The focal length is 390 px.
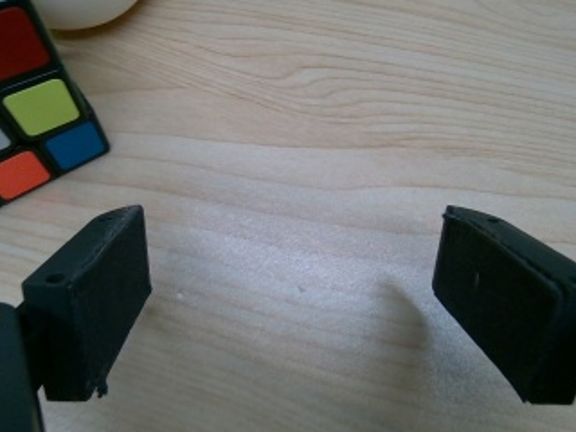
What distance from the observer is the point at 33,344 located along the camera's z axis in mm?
58

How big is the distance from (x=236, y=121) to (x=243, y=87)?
17 mm

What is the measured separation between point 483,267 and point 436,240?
43 millimetres

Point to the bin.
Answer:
(80,9)

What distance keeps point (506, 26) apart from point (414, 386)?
0.158 meters

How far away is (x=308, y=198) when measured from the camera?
0.125m

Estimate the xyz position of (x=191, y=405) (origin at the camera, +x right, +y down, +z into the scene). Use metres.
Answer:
(-0.024, 0.047, 0.094)

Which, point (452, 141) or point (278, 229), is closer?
point (278, 229)

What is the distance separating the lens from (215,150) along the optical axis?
0.426 feet

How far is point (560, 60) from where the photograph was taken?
0.549 ft

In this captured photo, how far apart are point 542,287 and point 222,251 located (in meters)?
0.077

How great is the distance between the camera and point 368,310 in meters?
0.110

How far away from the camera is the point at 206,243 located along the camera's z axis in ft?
0.374

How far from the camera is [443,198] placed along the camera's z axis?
13.0cm

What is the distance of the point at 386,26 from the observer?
0.552 ft

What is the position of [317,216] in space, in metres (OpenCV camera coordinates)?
(0.009, 0.000, 0.122)

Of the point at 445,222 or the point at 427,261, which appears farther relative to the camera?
the point at 427,261

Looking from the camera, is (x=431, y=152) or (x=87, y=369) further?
(x=431, y=152)
